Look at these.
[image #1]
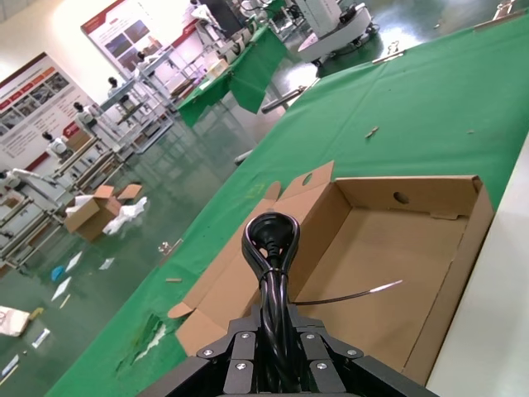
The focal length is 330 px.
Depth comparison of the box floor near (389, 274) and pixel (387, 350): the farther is the box floor near (389, 274).
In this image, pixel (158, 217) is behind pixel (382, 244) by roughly 3002 mm.
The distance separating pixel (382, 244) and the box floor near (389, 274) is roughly 42 mm.
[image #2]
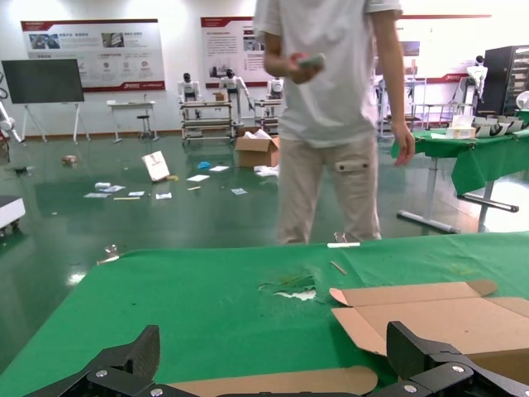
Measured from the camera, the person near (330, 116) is 1211 mm away.
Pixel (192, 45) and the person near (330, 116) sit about 7181 mm from each other.
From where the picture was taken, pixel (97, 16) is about 6839 mm away.
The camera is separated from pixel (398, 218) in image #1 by 388 mm.
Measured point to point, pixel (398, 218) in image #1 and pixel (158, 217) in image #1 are 3243 mm apart.
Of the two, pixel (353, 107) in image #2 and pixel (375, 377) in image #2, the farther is pixel (353, 107) in image #2.
